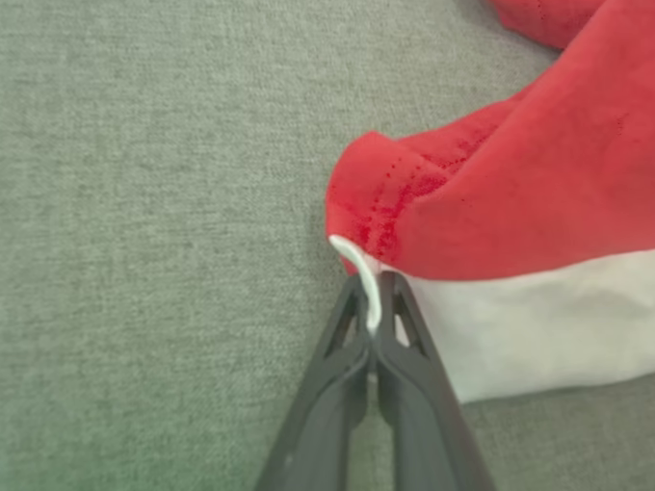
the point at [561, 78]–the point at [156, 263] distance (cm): 12.1
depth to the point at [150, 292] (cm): 10.9
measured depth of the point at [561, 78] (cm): 13.3
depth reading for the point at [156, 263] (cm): 11.2
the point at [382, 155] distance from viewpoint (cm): 12.4
